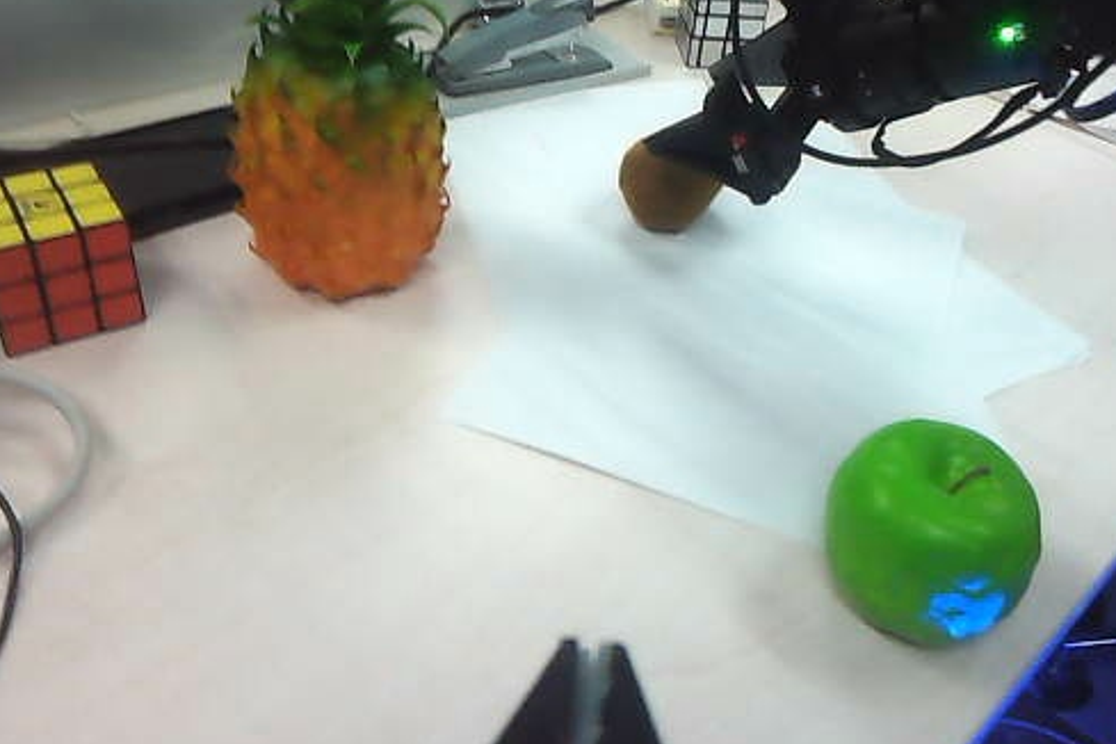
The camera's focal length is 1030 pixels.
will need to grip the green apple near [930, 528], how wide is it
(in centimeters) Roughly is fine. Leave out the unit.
8
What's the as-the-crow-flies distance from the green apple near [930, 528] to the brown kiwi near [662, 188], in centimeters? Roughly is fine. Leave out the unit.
28
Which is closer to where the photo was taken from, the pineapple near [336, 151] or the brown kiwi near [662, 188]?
pineapple
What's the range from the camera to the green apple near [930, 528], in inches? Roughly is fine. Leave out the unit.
14
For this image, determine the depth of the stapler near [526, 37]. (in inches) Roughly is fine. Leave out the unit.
29
